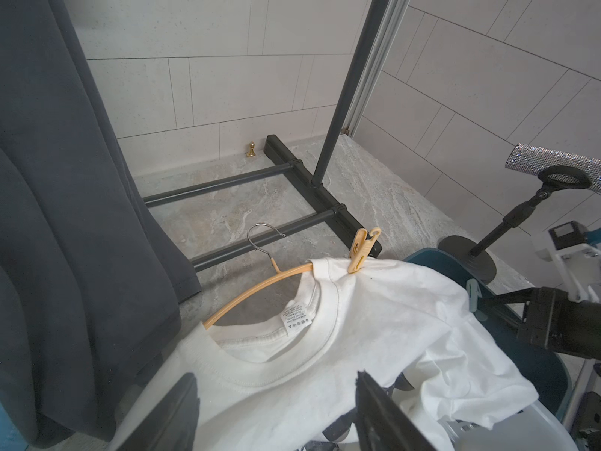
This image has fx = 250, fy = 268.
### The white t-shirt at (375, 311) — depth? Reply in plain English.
It's roughly 11.5 inches from the lens.

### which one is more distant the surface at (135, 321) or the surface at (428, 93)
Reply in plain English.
The surface at (428, 93) lies farther out.

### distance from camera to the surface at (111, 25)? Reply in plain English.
About 13.9 inches.

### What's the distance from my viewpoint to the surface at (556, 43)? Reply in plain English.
I'd say 19.9 inches.

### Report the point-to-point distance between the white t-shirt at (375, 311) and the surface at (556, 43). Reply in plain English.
I'd say 22.8 inches.

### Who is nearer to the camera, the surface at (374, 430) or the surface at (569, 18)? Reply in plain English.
That would be the surface at (374, 430).

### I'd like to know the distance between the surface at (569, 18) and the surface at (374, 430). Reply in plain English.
I get 28.0 inches.

